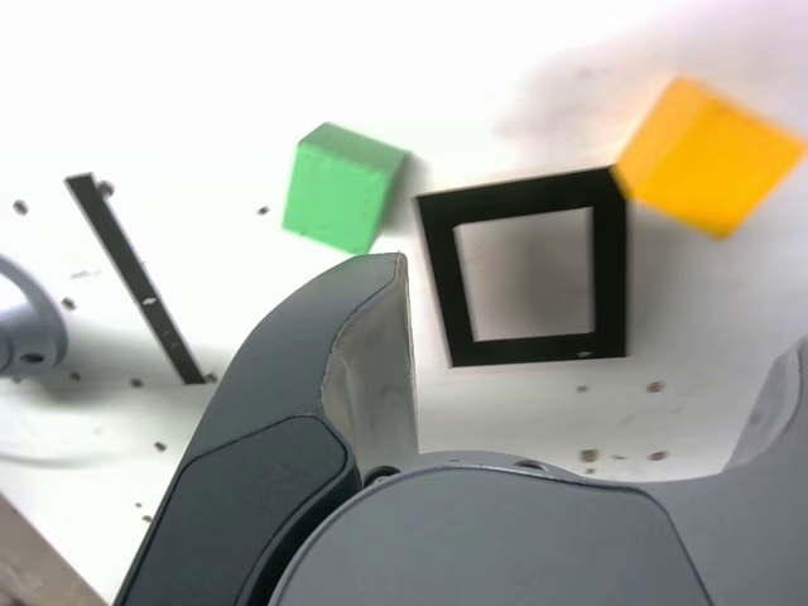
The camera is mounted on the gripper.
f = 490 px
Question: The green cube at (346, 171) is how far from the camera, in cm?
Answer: 19.5 centimetres.

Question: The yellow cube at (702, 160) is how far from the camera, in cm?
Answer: 16.8 centimetres.

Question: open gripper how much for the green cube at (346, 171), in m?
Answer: 0.040 metres.

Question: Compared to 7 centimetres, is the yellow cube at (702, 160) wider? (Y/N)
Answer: N.

